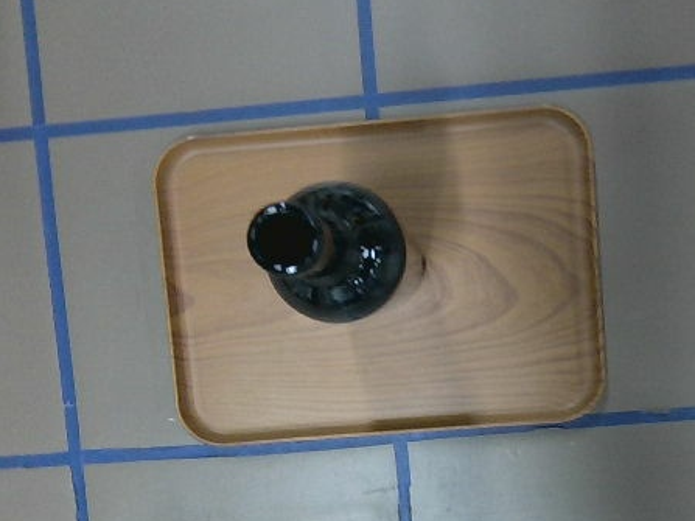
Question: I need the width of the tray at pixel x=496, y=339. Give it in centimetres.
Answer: 22.0

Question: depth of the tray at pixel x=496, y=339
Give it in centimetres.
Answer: 51.7

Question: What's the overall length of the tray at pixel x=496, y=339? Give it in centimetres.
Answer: 31.0

